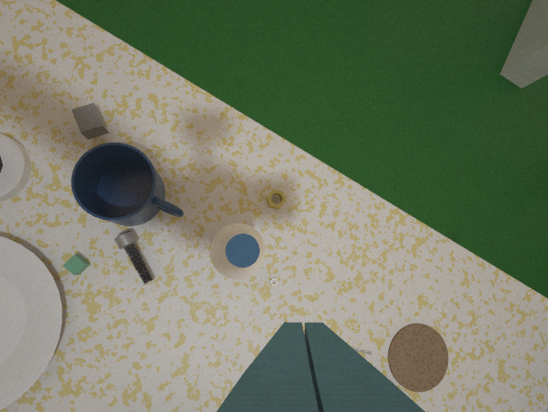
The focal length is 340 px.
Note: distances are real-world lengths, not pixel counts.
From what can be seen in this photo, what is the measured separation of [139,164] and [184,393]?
31.3cm

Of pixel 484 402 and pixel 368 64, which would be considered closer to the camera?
pixel 484 402

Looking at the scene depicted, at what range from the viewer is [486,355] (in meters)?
0.53

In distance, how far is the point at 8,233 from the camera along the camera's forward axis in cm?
43.3

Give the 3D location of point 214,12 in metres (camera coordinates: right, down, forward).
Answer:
(-0.226, -0.733, 1.289)

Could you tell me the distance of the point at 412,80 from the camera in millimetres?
1403

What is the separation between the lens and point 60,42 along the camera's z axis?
0.48 meters

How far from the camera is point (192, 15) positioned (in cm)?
127.2

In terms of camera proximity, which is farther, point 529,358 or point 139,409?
point 529,358

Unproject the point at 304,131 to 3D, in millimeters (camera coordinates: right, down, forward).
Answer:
(115, -280, 1286)

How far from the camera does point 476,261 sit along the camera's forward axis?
0.55 meters

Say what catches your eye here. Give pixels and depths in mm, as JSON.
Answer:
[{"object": "bolt", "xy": [134, 254], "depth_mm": 439}, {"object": "nut", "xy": [281, 197], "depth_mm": 493}, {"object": "coaster", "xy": [418, 358], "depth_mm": 502}, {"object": "bottle", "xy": [238, 251], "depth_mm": 299}, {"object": "block", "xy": [76, 264], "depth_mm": 425}, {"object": "mug", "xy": [119, 185], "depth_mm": 461}]

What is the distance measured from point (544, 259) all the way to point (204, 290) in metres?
1.53

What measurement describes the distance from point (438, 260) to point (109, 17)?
1.33 metres

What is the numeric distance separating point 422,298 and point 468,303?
0.261ft

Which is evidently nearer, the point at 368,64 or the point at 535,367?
the point at 535,367

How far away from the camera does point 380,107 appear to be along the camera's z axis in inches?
53.49

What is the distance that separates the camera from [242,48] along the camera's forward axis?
128.9 centimetres
